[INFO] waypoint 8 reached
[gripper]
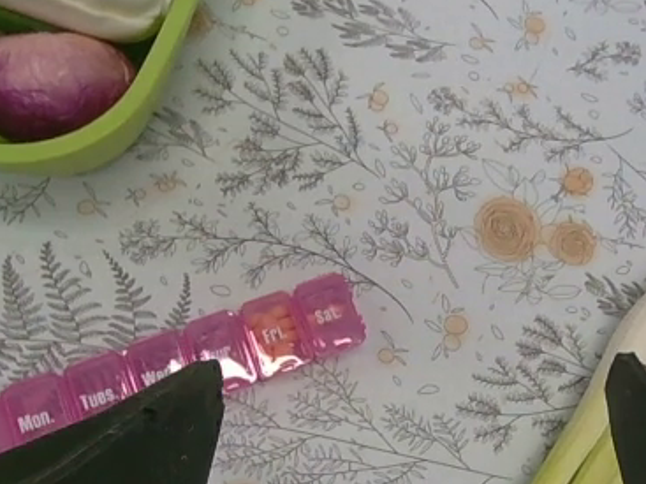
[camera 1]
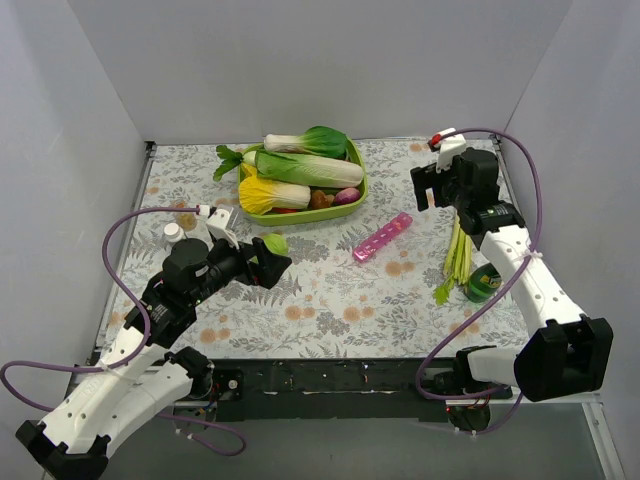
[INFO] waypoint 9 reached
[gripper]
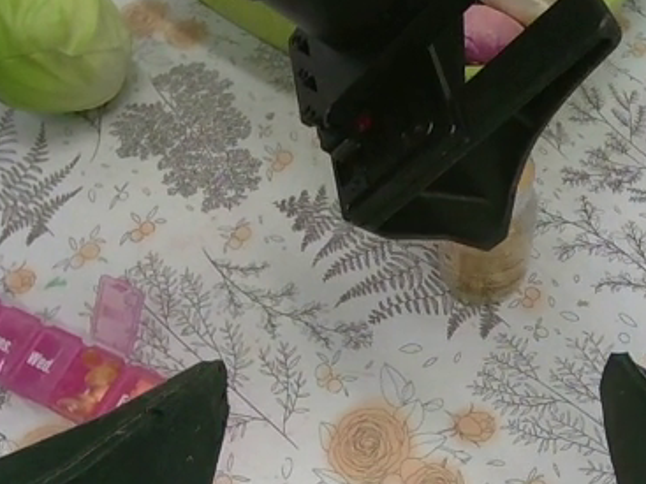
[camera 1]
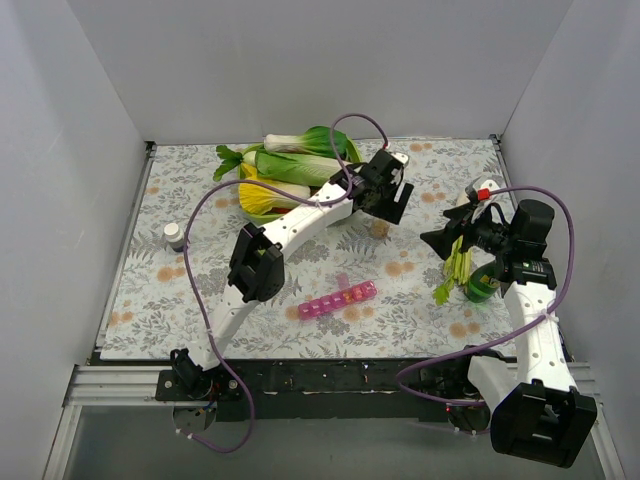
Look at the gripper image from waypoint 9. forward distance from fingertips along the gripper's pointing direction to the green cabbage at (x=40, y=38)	28.2 centimetres
